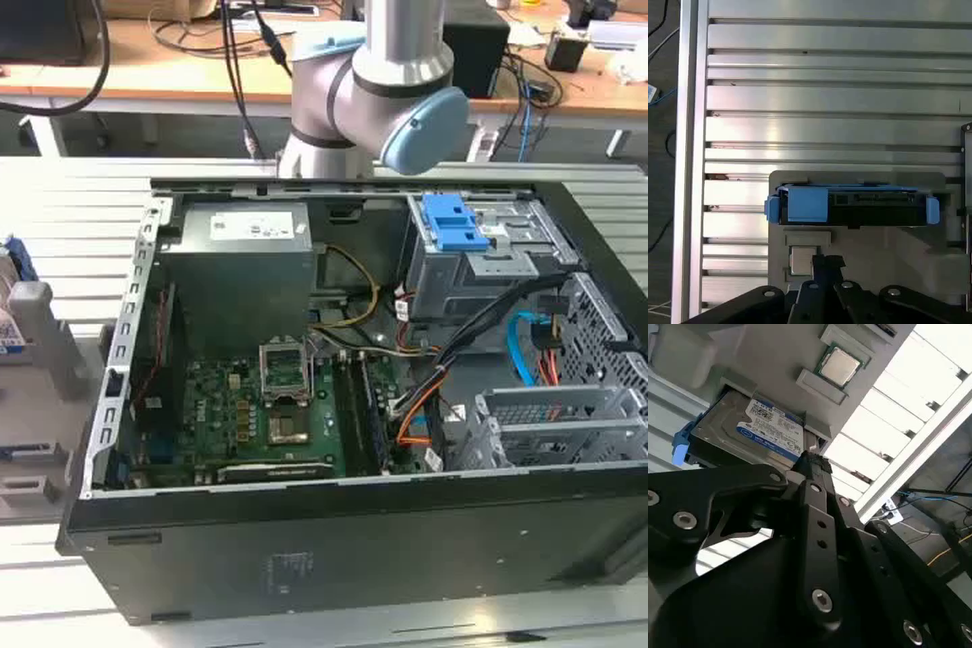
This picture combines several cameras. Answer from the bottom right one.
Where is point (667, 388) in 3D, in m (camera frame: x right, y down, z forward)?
(-0.162, -0.110, 0.293)

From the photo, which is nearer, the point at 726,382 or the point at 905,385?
the point at 726,382

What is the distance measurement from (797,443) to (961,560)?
4.097 feet

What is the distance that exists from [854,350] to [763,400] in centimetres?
10.4

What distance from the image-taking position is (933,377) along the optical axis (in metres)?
0.298

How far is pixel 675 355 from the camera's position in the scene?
0.472ft

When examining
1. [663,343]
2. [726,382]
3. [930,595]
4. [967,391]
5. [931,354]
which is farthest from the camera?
[967,391]

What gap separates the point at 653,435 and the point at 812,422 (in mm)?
201

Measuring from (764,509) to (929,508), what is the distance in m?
1.464

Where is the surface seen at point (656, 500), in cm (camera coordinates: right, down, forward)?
(-4.2, 0.4, 7.1)

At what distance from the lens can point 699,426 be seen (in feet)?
0.555

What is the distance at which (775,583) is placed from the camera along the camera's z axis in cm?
7.1

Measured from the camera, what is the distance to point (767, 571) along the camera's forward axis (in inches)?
2.91

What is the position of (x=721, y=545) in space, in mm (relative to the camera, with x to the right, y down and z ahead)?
(-145, 96, 428)

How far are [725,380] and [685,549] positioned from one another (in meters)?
0.225

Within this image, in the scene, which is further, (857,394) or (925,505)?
(925,505)

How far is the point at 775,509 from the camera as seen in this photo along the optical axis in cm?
10.7

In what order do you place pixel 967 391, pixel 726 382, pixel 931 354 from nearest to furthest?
pixel 726 382 < pixel 931 354 < pixel 967 391

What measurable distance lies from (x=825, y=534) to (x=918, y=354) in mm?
271

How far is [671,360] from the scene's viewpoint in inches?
5.71

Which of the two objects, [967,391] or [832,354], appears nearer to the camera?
[832,354]

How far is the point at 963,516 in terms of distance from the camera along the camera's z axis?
1455 millimetres

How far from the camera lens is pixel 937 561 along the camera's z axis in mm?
1648
